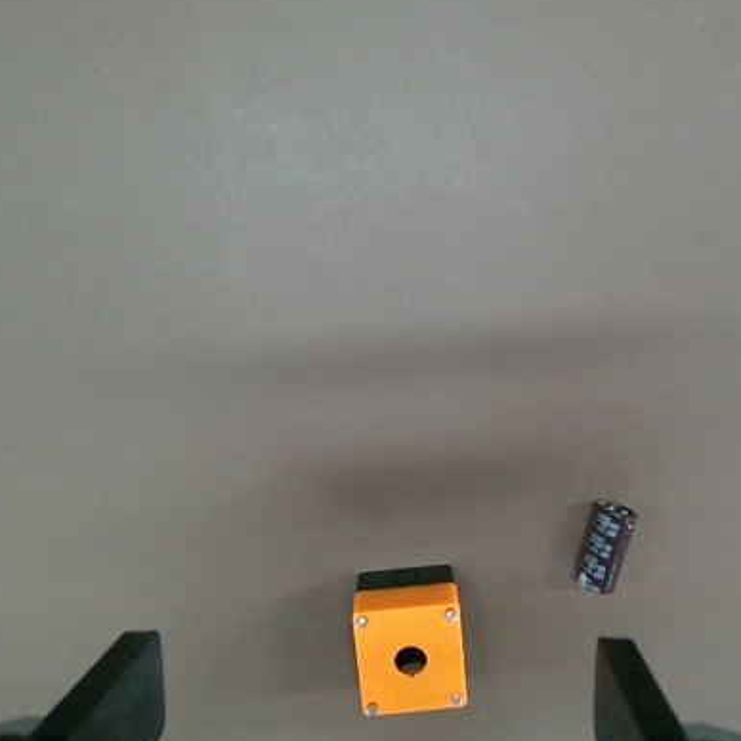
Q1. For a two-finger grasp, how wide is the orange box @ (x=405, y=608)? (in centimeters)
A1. 7.1 cm

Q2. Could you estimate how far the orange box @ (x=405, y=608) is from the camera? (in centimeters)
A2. 49.6 cm

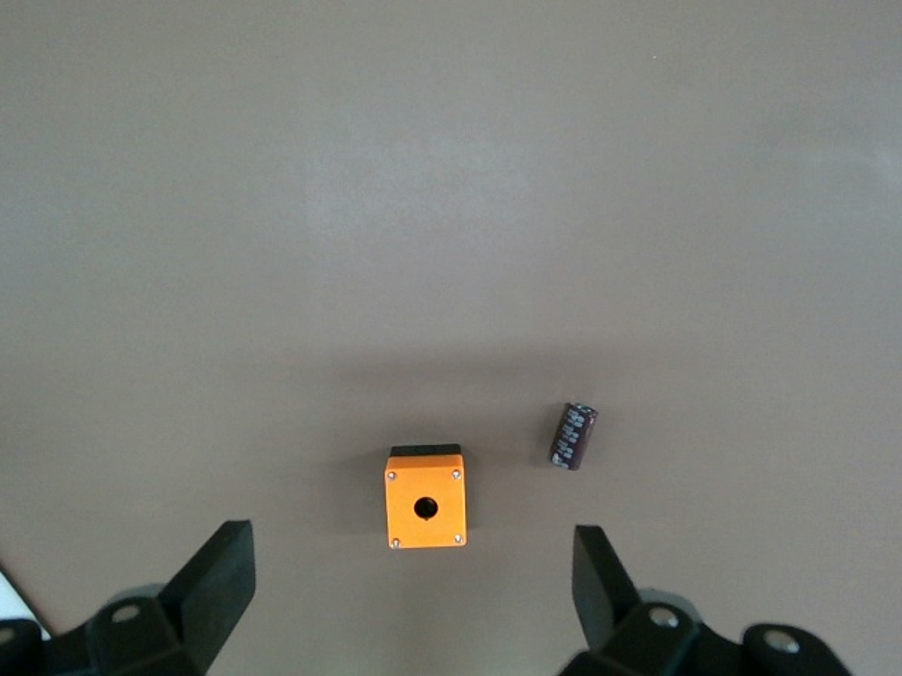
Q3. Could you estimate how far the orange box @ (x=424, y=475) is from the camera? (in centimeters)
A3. 49.7 cm

